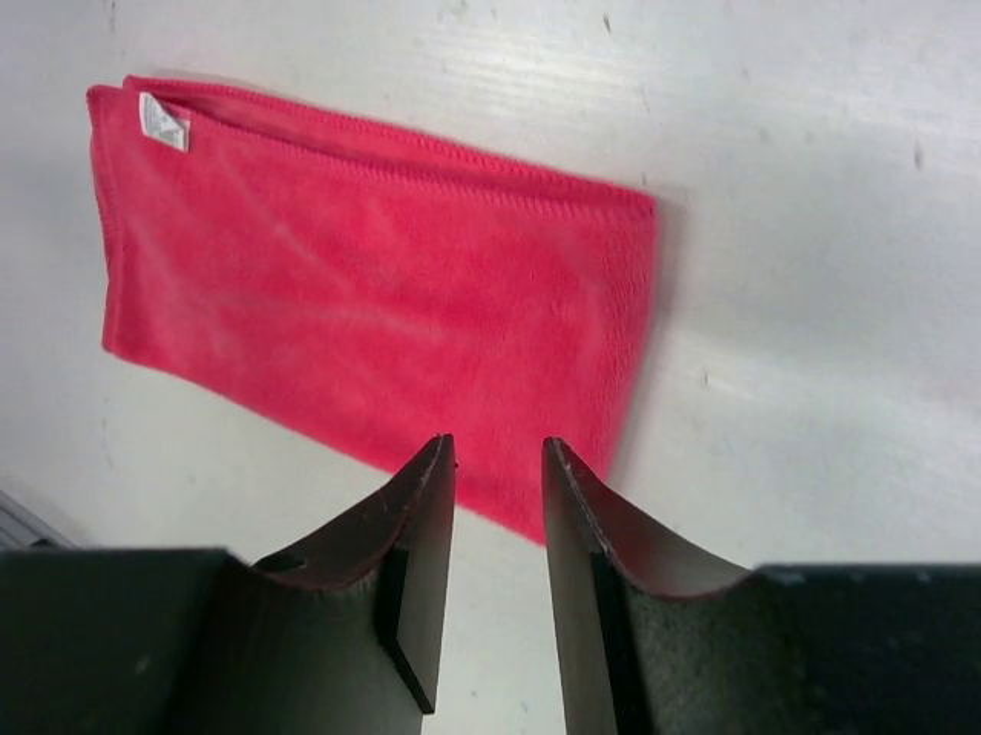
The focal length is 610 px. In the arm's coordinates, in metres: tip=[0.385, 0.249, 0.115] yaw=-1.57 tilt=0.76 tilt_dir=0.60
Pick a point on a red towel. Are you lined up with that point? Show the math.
Red towel: at (383, 287)
Going straight down, the gripper lands at: (612, 368)
Gap right in the picture ≈ -0.105 m
Gap up in the picture ≈ 0.024 m
Picture right, in the arm's axes = (cos(yaw), sin(yaw)) = (cos(-1.57), sin(-1.57)) = (0.001, -1.000)
Picture up, in the arm's axes = (-sin(yaw), cos(yaw)) = (1.000, 0.001)
Move = gap right · picture right + gap up · picture up = -0.105 · (0.001, -1.000) + 0.024 · (1.000, 0.001) = (0.024, 0.105) m
Goal = tip + move = (0.385, 0.249) + (0.024, 0.105) = (0.409, 0.354) m
Distance to move = √(0.024² + 0.105²) = 0.108 m
Lined up (within 0.02 m)? 0.108 ≥ 0.02, so no
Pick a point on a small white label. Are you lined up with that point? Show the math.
Small white label: at (158, 123)
Going straight down, the gripper lands at: (612, 368)
Gap right in the picture ≈ -0.223 m
Gap up in the picture ≈ 0.097 m
Picture right, in the arm's axes = (cos(yaw), sin(yaw)) = (cos(-1.57), sin(-1.57)) = (0.001, -1.000)
Picture up, in the arm's axes = (-sin(yaw), cos(yaw)) = (1.000, 0.001)
Move = gap right · picture right + gap up · picture up = -0.223 · (0.001, -1.000) + 0.097 · (1.000, 0.001) = (0.097, 0.223) m
Goal = tip + move = (0.385, 0.249) + (0.097, 0.223) = (0.482, 0.472) m
Distance to move = √(0.097² + 0.223²) = 0.243 m
Lined up (within 0.02 m)? 0.243 ≥ 0.02, so no
